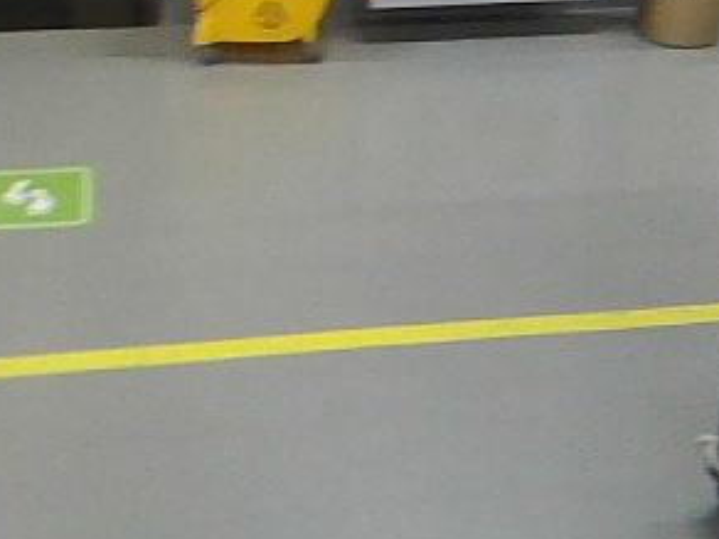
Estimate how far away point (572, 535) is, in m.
1.784
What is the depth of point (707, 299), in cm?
232.7
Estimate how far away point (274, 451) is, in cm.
195.6
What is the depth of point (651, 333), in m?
2.323
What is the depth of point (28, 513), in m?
1.860
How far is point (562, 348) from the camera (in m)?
2.188
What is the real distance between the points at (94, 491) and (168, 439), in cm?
16.2
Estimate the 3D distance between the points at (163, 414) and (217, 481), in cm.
22.1
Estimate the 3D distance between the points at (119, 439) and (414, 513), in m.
0.506
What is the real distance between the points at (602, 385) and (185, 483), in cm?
76.0
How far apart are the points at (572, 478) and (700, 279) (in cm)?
63.4
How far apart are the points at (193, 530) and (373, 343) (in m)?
0.566
